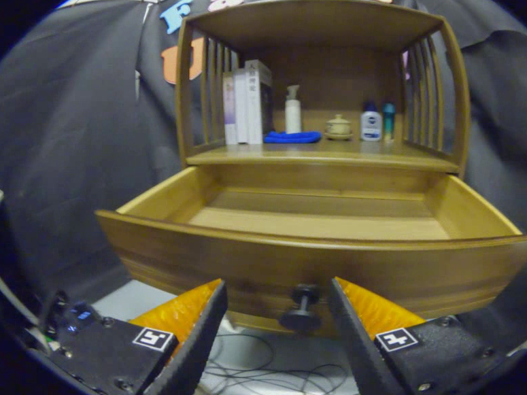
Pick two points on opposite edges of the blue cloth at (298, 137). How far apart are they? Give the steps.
Actual span ≈ 15.3 cm
Endpoints: (264, 138), (320, 137)
Span in pixels = √((320 - 264)² + (138 - 137)²) = 56 px
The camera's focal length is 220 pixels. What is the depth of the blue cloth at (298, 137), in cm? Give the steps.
Distance from the camera = focal length × actual span / span in pixels = 220 × 15.3 / 56 = 60.1 cm
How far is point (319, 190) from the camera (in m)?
0.49
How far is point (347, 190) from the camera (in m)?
0.47
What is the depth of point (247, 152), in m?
0.44
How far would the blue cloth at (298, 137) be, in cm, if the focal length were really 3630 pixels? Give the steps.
Distance from the camera = focal length × actual span / span in pixels = 3630 × 15.3 / 56 = 991.8 cm
